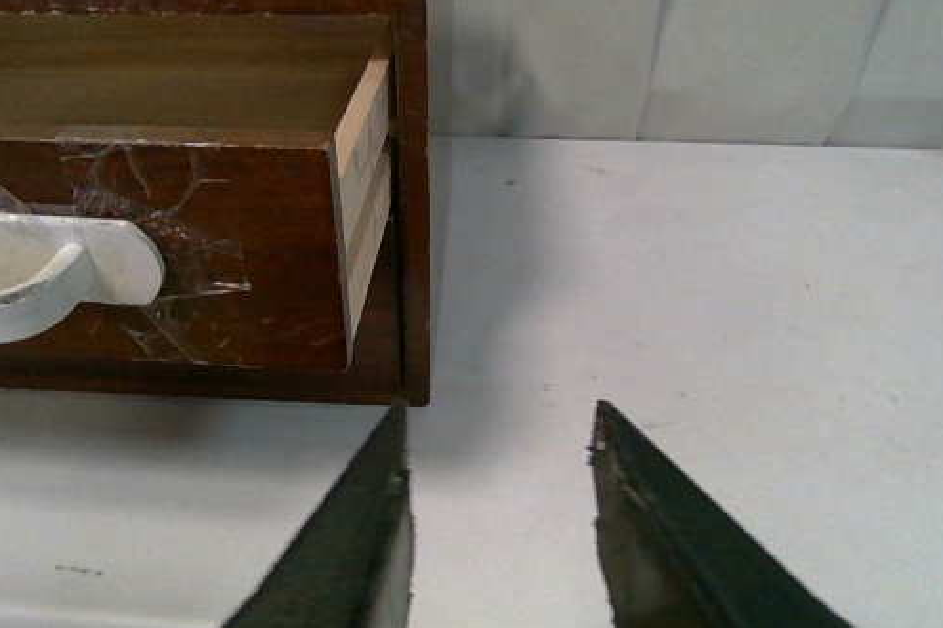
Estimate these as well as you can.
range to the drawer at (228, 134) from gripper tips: 131 mm
